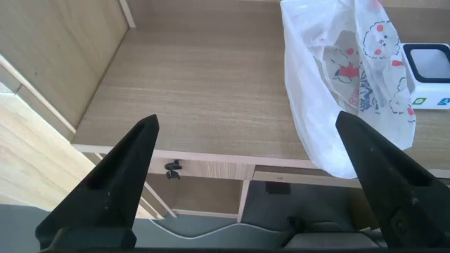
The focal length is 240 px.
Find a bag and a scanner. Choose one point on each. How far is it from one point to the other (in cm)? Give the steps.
Bag: at (344, 77), depth ≈ 48.4 cm
Scanner: at (430, 70), depth ≈ 41.5 cm
Gap in the image plane ≈ 11.7 cm
Depth gap = 48.4 - 41.5 = 6.9 cm
Total distance = √(gap in the image plane² + depth gap²) = √(11.7² + 6.9²) = 13.6 cm
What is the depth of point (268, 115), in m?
0.430
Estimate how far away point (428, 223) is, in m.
0.069
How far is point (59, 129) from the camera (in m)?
0.387
